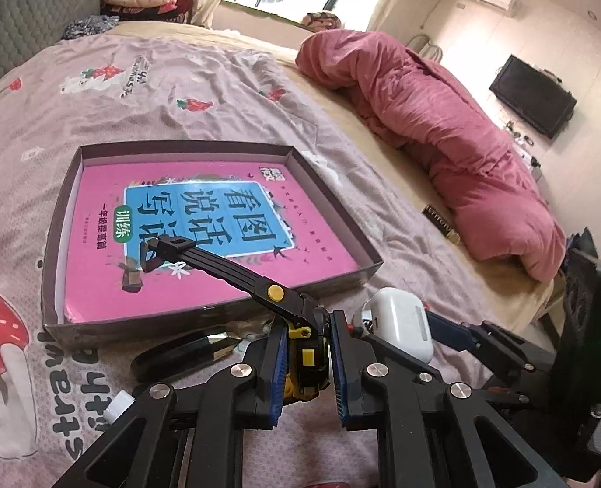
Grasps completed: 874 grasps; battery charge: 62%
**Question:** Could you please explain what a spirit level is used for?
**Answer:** A spirit level is used to check whether a surface is perfectly horizontal or vertical.

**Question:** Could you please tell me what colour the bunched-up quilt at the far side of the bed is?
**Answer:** The bunched-up quilt is pink.

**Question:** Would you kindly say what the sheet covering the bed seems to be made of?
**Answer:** The sheet seems to be made of soft woven cloth.

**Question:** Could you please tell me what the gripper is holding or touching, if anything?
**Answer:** A black-and-yellow object

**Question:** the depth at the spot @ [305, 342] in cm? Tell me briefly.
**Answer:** 10.3 cm.

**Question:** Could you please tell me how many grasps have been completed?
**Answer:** 874 grasps have been completed.

